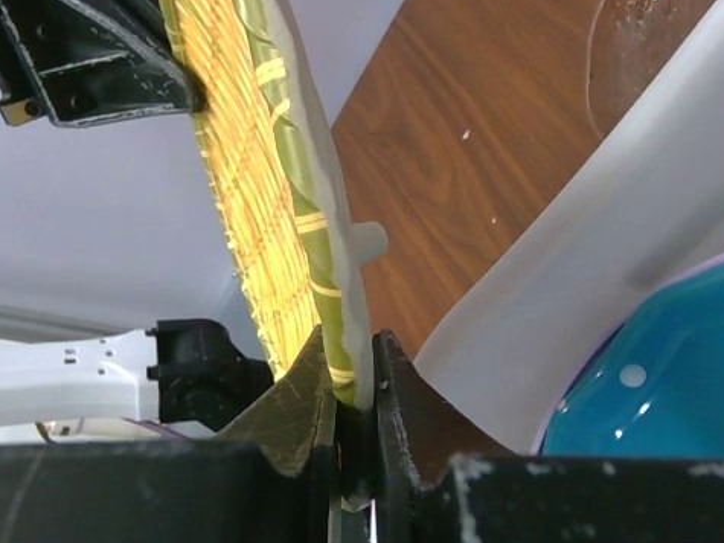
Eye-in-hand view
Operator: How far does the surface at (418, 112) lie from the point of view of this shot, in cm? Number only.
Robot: 53.9
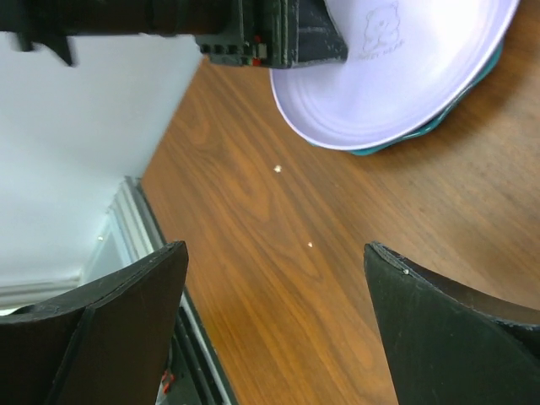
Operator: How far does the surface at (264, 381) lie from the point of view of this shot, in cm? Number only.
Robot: 34.4
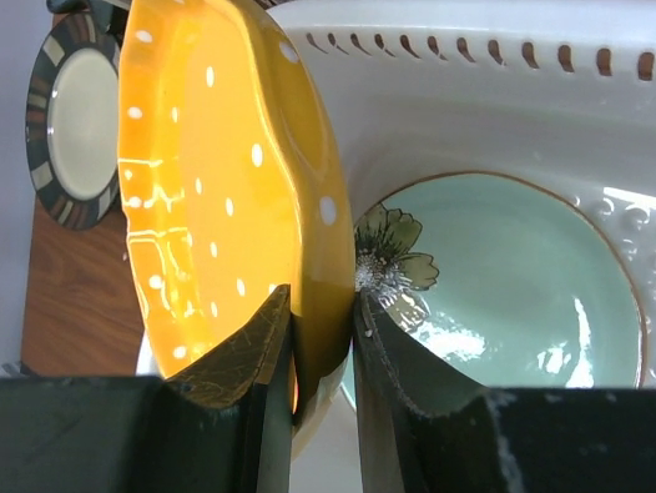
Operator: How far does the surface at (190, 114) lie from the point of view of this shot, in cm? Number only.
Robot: 21.9
